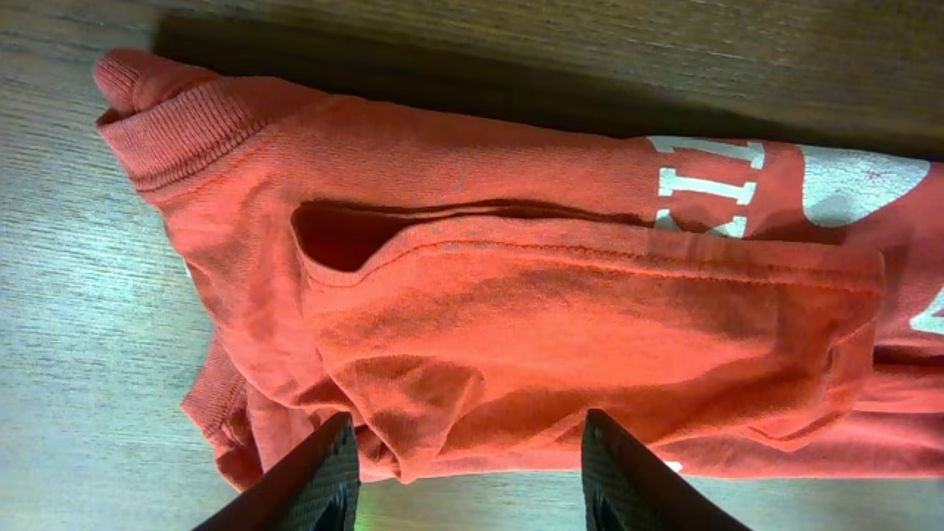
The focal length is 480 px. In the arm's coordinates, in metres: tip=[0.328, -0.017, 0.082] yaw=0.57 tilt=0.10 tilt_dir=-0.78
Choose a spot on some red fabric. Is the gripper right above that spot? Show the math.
Red fabric: pixel (466, 282)
Going straight down, the gripper lands at: (468, 280)
Offset right in the picture ≈ 0.000 m
Offset up in the picture ≈ -0.001 m
Picture right, in the arm's axes = (cos(yaw), sin(yaw)) = (cos(0.57), sin(0.57)) = (0.842, 0.540)
Picture up, in the arm's axes = (-sin(yaw), cos(yaw)) = (-0.540, 0.842)
Move = offset right * picture right + offset up * picture up = 0.000 * (0.842, 0.540) + (-0.001) * (-0.540, 0.842) = (0.001, -0.001) m
New position = tip + move = (0.328, -0.017) + (0.001, -0.001) = (0.329, -0.018) m
Length of the move = sqrt(0.001^2 + (-0.001)^2) = 0.001 m
Lined up (within 0.02 m)? 0.001 < 0.02, so yes
